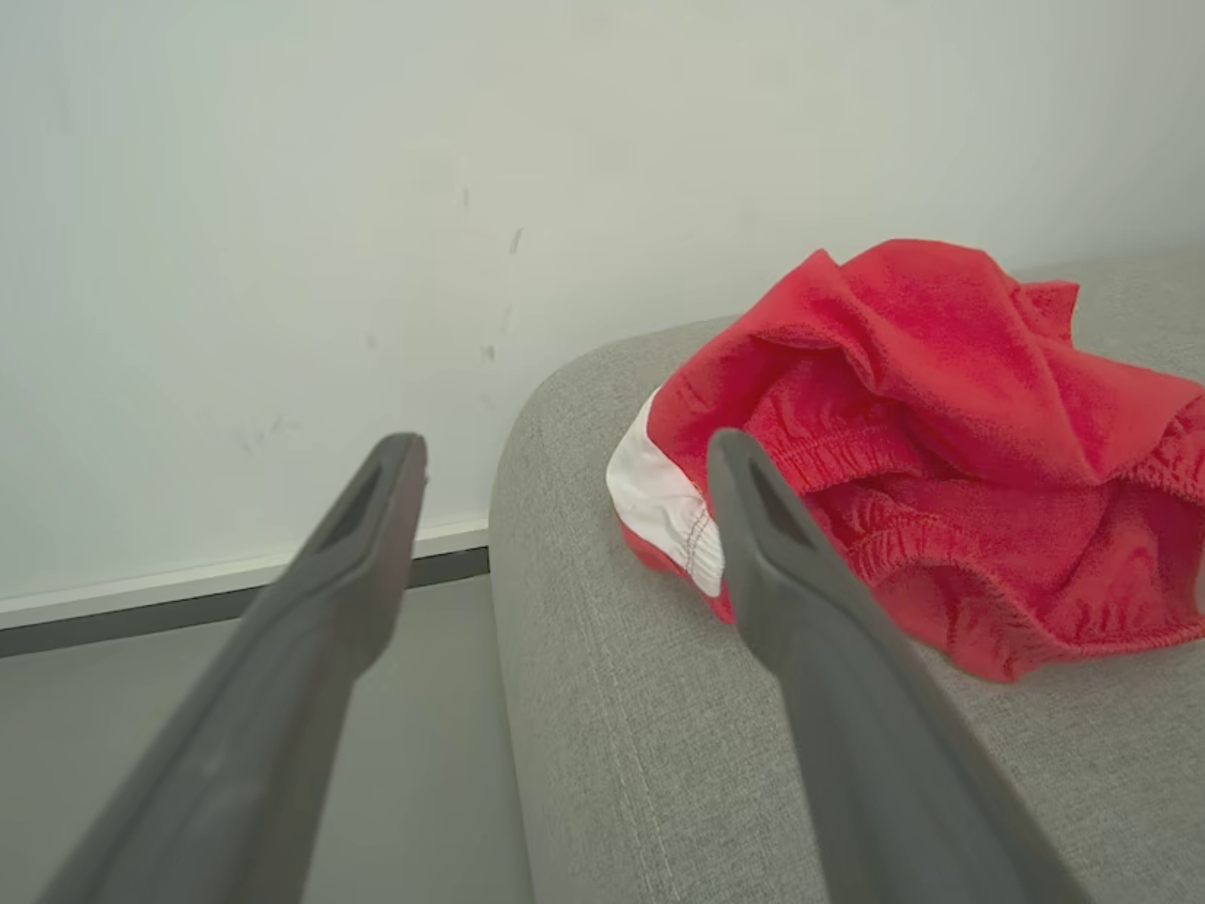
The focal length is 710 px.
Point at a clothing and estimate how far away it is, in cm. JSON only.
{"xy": [1021, 478], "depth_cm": 21.1}
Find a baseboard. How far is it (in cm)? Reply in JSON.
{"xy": [244, 573], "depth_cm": 65.3}
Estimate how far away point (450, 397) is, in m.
0.590
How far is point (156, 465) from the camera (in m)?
0.581
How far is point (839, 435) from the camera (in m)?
0.229
